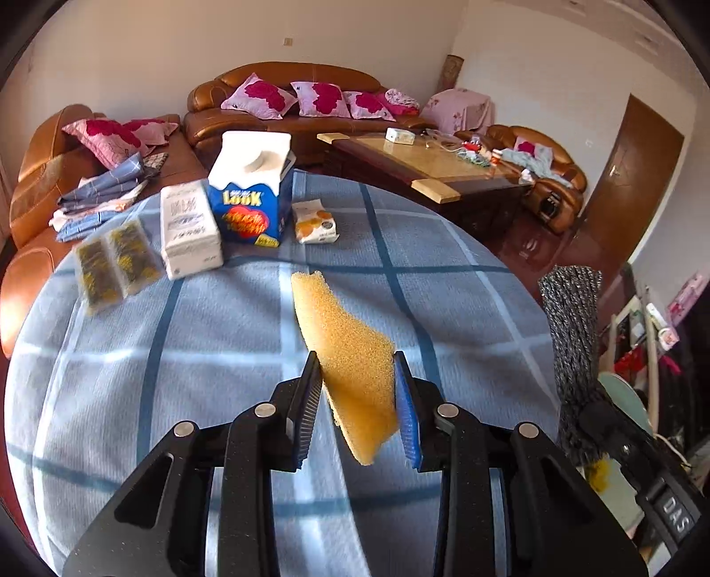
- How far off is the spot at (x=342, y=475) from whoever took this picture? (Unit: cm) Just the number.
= 13.4
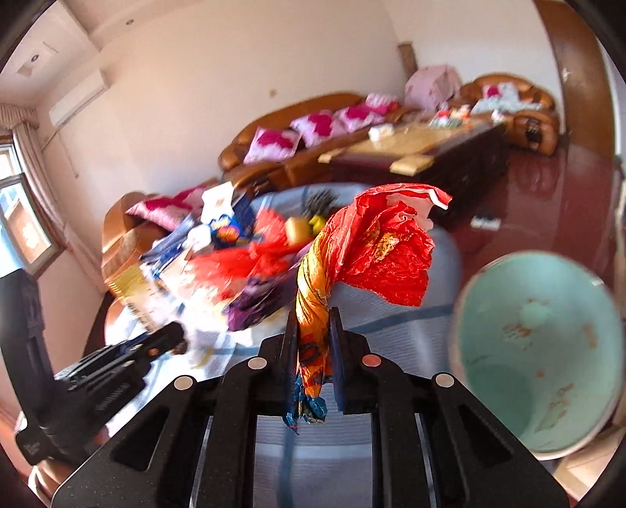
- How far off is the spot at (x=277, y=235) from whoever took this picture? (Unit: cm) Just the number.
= 29.6
